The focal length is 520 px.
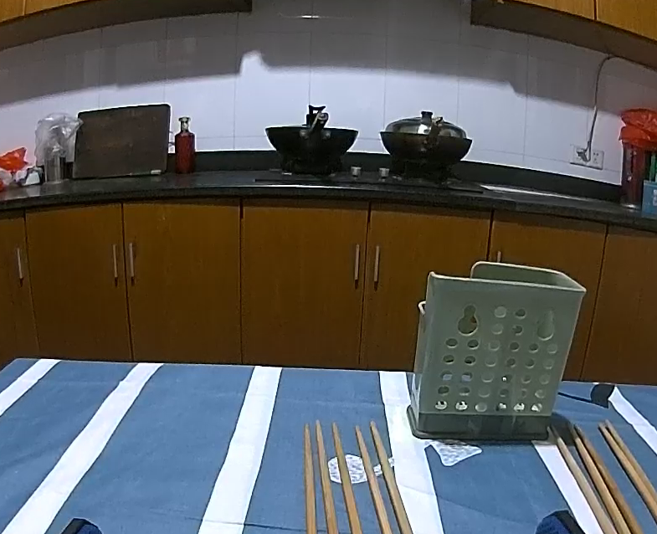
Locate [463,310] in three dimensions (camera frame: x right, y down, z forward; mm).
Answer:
(105, 32, 392)

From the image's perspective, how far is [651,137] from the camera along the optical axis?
1837 millimetres

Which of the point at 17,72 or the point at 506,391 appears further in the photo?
the point at 17,72

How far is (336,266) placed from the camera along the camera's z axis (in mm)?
1575

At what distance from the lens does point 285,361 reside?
164.2 cm

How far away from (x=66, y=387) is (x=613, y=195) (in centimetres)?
227.7

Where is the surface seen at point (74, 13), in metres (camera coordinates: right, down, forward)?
(-0.971, -1.054, 1.692)

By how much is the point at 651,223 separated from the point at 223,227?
1425mm

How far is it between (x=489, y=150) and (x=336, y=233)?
2.981ft

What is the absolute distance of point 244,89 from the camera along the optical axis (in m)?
2.012

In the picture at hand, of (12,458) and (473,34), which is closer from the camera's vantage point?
(12,458)

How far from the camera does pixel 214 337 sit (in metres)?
1.621

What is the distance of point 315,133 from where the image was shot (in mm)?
1637

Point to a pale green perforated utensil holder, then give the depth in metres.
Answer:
(499, 352), 0.403 metres

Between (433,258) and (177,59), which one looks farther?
(177,59)

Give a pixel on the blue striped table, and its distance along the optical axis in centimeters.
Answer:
(122, 499), 31.3 centimeters

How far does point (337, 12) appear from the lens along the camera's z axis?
1.950 metres

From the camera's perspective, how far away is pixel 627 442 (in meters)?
0.418

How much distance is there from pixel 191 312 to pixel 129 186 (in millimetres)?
467
